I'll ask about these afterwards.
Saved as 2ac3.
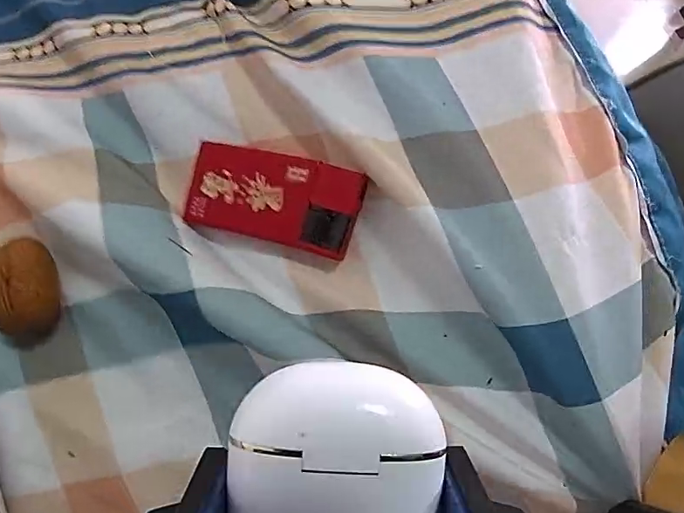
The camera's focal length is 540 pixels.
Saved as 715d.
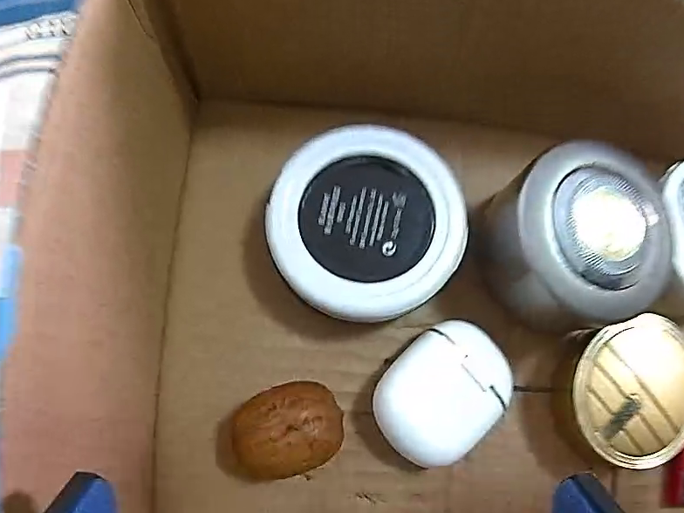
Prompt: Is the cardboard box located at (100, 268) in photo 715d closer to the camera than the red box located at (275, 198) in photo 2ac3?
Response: yes

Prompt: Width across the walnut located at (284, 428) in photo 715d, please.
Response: 39 millimetres

